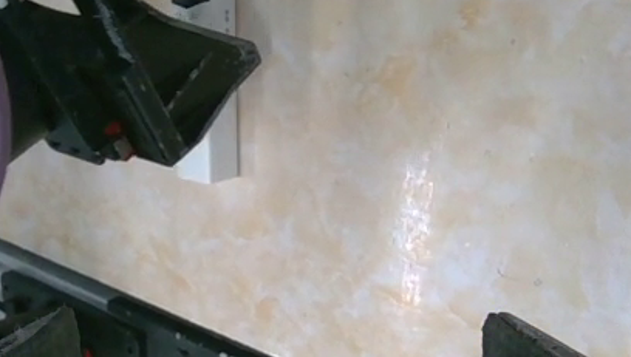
[INFO] viewer distance to point (528, 118): 29.1 cm.
[INFO] distance from camera to point (314, 193): 36.9 cm.
[INFO] range to point (305, 316): 38.8 cm.
[INFO] closest between point (368, 350) and point (116, 258): Point (368, 350).
[INFO] point (447, 238) z distance from camera: 32.3 cm.
[INFO] point (438, 172) distance to camera: 32.1 cm.
[INFO] point (314, 193) distance from point (116, 258): 20.3 cm.
